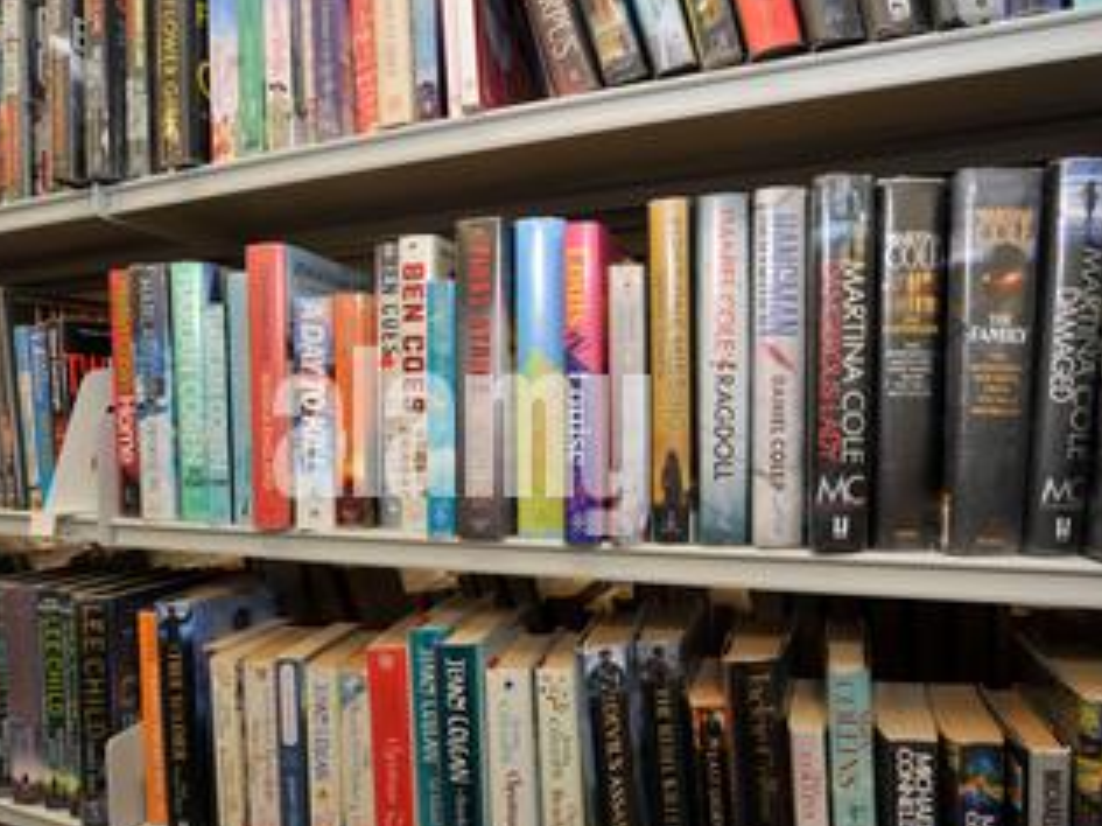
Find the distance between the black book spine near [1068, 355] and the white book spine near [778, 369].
167 mm.
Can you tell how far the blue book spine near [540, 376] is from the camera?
652 mm.
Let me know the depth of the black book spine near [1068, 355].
551 mm.
